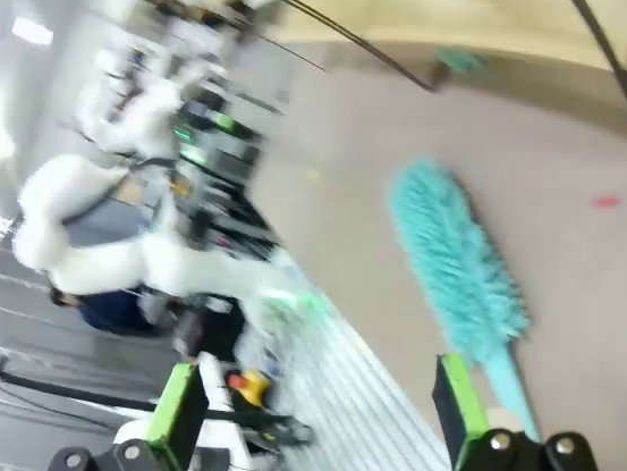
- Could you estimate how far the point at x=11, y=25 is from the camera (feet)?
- 9.0 feet
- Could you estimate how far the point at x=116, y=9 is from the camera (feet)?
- 16.1 feet
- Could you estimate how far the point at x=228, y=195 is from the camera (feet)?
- 10.3 feet
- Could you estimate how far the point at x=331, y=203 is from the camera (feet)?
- 2.7 feet
